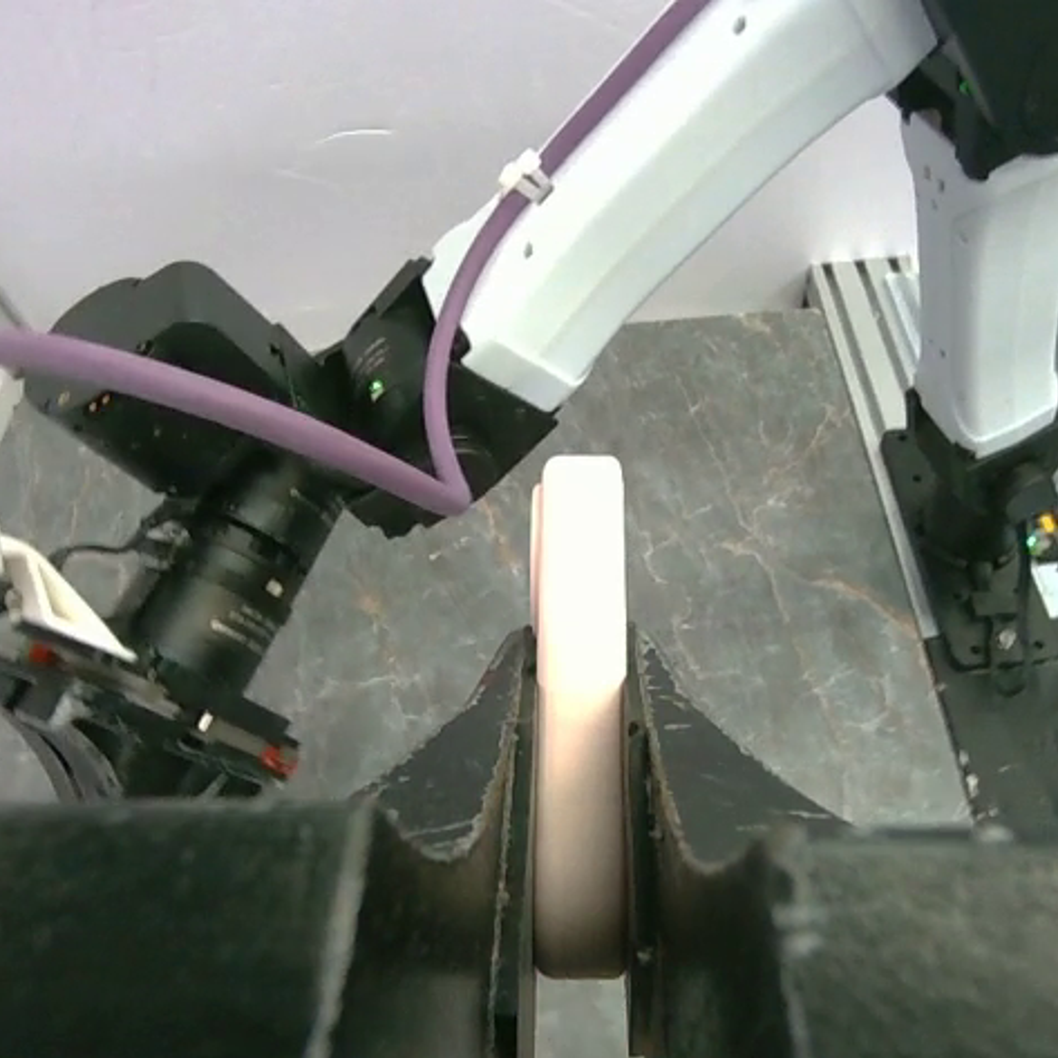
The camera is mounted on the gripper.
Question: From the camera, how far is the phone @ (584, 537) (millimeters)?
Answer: 123 millimeters

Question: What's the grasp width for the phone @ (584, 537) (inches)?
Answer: 0.4 inches

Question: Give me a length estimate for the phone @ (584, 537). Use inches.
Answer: 2.7 inches

